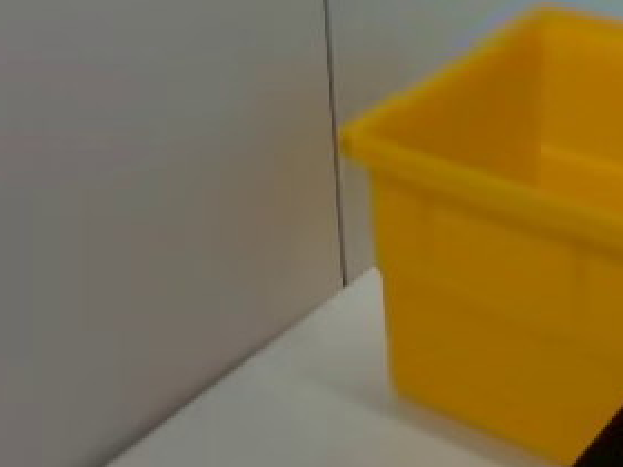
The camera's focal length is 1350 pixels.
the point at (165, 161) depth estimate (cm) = 49.6
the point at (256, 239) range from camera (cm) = 54.9
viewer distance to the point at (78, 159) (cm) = 46.2
